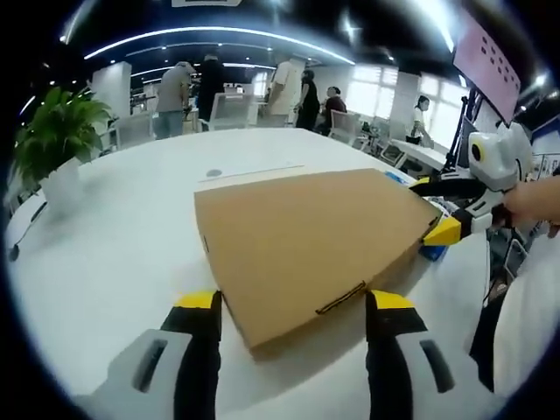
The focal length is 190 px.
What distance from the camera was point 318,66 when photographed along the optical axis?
15.993ft

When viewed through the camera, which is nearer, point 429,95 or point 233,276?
point 233,276

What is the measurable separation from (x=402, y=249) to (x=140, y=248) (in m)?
0.324

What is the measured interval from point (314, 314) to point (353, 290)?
3.2 centimetres

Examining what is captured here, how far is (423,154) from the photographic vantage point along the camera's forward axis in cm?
158.8

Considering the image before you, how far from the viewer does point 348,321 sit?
16.8 centimetres

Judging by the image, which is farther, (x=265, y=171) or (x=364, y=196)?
(x=265, y=171)

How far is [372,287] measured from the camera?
0.393 feet

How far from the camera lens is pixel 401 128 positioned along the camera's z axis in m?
2.171

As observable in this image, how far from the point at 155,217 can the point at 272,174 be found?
0.286 meters

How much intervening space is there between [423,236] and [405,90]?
17.197 ft

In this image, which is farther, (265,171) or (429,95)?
(429,95)

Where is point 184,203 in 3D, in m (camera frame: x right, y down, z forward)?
(-0.200, -0.018, 0.306)

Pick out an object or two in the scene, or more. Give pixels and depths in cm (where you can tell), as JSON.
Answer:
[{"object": "closed brown cardboard shoe box", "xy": [302, 241], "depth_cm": 13.1}, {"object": "white desk", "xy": [113, 254]}]

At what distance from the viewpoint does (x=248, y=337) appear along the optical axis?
7.4cm

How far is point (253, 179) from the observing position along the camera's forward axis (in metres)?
0.412

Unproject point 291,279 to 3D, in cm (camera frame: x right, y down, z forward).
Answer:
(0.1, 3.9, 10.5)

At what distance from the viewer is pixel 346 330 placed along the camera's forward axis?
15.9cm
